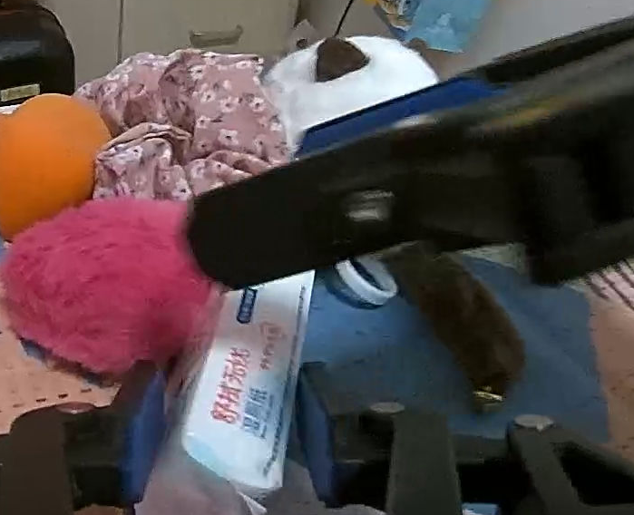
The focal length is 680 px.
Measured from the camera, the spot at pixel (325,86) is 22.3 centimetres away.
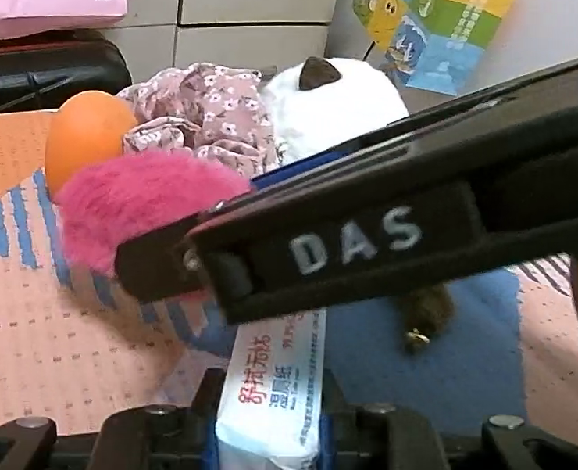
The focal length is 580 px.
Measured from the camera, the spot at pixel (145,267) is 13.8 centimetres away.
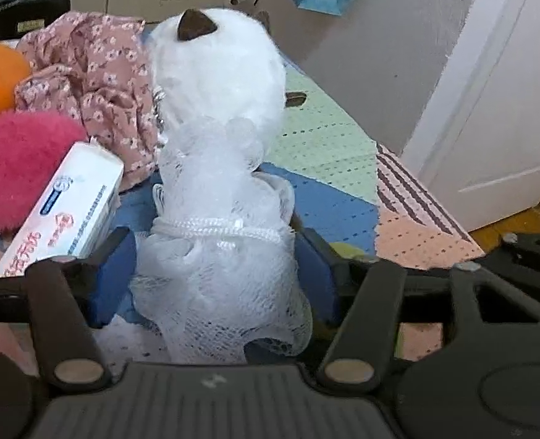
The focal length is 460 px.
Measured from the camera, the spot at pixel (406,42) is 70.7 centimetres away.
